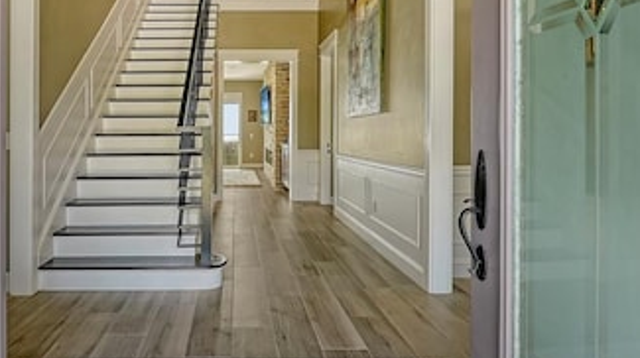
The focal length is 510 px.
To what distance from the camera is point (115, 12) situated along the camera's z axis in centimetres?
533

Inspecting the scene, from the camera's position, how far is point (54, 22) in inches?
133

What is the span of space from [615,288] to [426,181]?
2233mm

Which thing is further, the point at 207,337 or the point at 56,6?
the point at 56,6

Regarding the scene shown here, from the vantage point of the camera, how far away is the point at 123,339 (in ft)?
8.04

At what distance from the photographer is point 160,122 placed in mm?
4841

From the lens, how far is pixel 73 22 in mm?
3880

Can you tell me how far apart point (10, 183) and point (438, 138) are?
2.66 m

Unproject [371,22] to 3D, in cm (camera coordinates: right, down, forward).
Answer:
(42, -140, 460)

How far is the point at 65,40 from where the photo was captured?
368 cm

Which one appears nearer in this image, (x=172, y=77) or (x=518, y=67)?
(x=518, y=67)

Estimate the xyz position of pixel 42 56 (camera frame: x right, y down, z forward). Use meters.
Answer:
(-1.89, -0.84, 3.15)

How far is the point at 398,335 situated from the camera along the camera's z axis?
275 centimetres

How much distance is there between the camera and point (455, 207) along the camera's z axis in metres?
3.81

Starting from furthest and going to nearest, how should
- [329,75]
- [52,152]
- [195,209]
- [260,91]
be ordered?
[260,91] > [329,75] > [195,209] > [52,152]

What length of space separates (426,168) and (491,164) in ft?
6.44

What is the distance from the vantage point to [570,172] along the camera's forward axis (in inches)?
53.3

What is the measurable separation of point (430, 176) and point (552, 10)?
6.84 ft

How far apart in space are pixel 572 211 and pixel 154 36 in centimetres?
616

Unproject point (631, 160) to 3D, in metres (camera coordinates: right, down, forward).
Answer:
(0.61, -0.05, 1.18)

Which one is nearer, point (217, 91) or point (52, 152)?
point (52, 152)

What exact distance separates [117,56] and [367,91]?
2829mm

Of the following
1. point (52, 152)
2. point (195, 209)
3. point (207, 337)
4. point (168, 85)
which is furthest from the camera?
point (168, 85)
